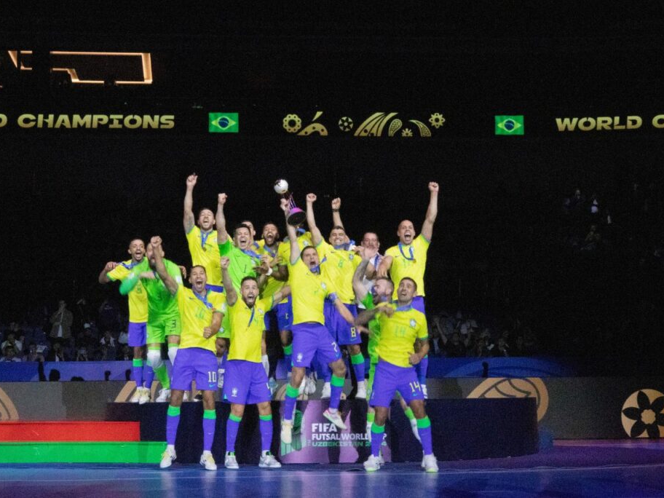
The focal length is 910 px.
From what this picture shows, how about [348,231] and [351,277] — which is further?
[348,231]

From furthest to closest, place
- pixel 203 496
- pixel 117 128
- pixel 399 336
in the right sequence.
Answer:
pixel 117 128 > pixel 399 336 > pixel 203 496

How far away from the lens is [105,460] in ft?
33.2

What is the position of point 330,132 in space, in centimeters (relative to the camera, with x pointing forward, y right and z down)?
(1861, -2, -237)

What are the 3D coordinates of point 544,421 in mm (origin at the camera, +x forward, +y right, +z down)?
(13963, 3234, 2625)

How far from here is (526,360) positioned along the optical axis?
1510 centimetres

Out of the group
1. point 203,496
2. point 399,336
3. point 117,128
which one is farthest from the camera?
point 117,128

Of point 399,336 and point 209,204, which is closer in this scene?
point 399,336

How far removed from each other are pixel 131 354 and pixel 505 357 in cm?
624

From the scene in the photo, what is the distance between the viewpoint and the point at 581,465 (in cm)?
977

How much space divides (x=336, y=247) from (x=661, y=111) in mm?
10874

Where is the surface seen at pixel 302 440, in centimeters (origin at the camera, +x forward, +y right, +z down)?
(1004, -32, 211)

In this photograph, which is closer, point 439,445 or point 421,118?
point 439,445

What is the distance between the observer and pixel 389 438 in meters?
10.2

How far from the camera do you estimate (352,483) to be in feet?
26.4

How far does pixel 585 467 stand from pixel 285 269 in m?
3.89

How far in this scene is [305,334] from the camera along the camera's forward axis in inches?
382

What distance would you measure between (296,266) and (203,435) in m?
2.10

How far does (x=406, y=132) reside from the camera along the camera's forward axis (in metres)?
18.7

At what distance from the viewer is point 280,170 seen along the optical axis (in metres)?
20.9

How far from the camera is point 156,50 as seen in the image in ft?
56.4

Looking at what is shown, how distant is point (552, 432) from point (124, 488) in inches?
314

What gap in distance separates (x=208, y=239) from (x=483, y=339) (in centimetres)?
705
